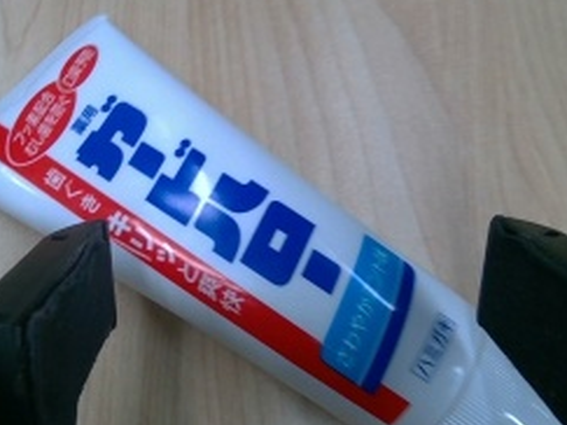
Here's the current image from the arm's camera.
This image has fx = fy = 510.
Could you figure out which of the spot at pixel (x=456, y=141) and the toothpaste tube at (x=227, y=251) is farther away?

spot at pixel (x=456, y=141)

which is nearer, the spot at pixel (x=449, y=194) or the spot at pixel (x=45, y=192)

spot at pixel (x=45, y=192)

Give me the depth of the spot at pixel (x=449, y=339). I need it in meters. A rough figure will do. Leave out the unit.

0.11

The spot at pixel (x=99, y=96) is how far from the camera (meters)? A rough figure will do. Leave out the unit.

0.13

What's the 3D distance the spot at pixel (x=201, y=155) to the spot at pixel (x=456, y=141) (meters)? A rough figure will do. Leave out the unit.

0.09

